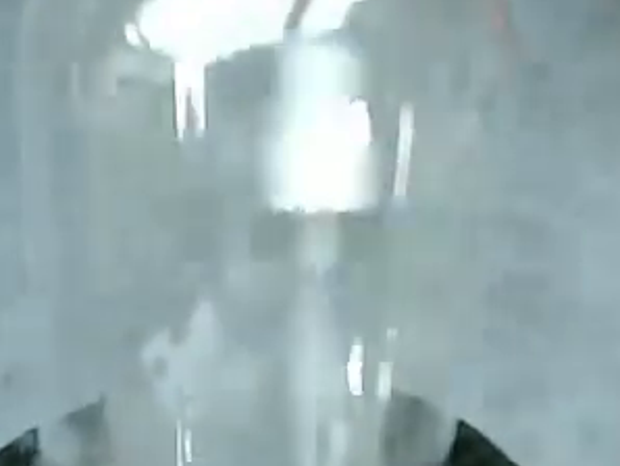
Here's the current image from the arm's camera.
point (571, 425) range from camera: 25 cm
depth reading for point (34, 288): 23 cm
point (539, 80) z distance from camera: 22 cm
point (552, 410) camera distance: 25 cm
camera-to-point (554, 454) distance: 25 cm
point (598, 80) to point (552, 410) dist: 8 cm
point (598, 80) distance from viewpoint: 23 cm
